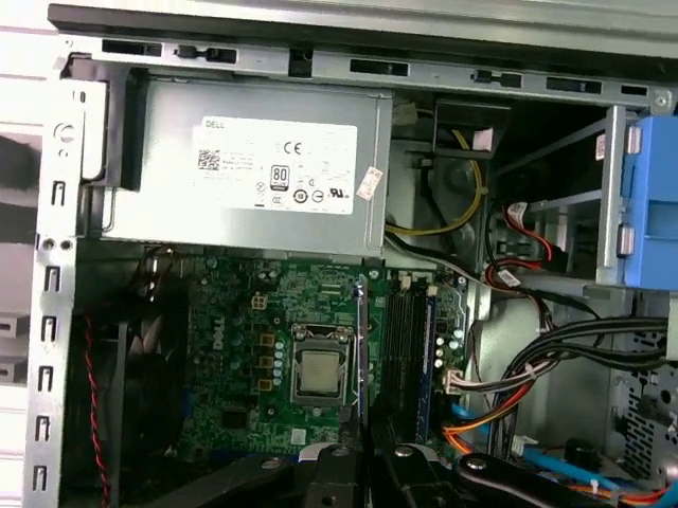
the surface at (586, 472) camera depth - 30 cm
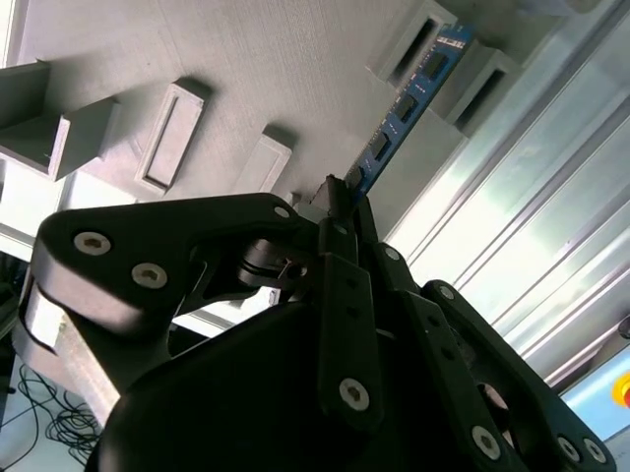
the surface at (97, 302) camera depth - 7 cm
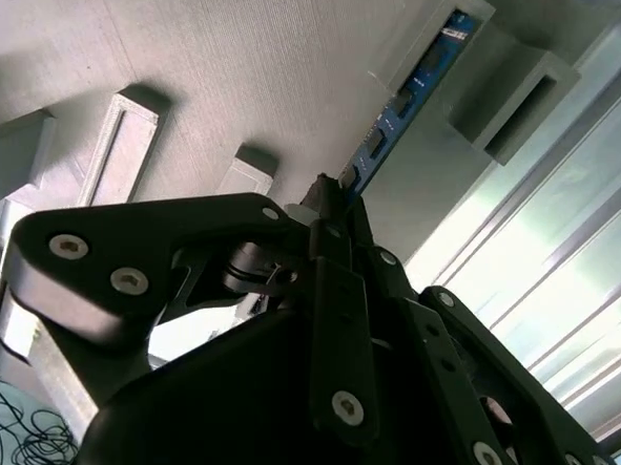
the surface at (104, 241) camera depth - 8 cm
